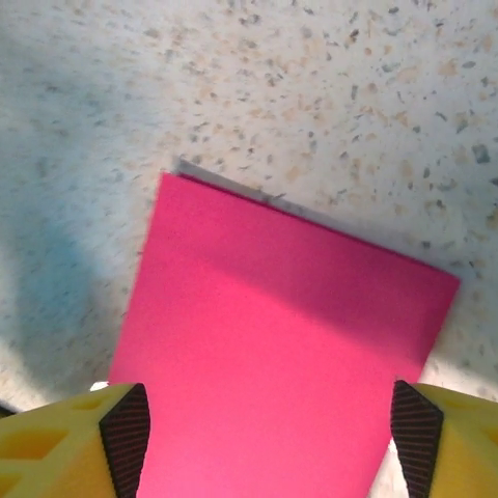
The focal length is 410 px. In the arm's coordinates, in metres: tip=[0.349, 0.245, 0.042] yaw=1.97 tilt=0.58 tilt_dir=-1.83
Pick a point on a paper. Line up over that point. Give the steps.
Paper: at (274, 332)
Going straight down, the gripper lands at: (319, 358)
Offset right in the picture ~ -0.015 m
Offset up in the picture ~ 0.005 m
Picture right, in the arm's axes = (cos(yaw), sin(yaw)) = (cos(1.97), sin(1.97)) = (-0.389, 0.921)
Picture up, in the arm's axes = (-sin(yaw), cos(yaw)) = (-0.921, -0.389)
Move = offset right * picture right + offset up * picture up = -0.015 * (-0.389, 0.921) + 0.005 * (-0.921, -0.389) = (0.001, -0.016) m
New position = tip + move = (0.349, 0.245) + (0.001, -0.016) = (0.350, 0.229) m
Length of the move = sqrt(0.001**2 + (-0.016)**2) = 0.016 m
Lined up to begin with (within 0.02 m)? 0.016 < 0.02, so yes
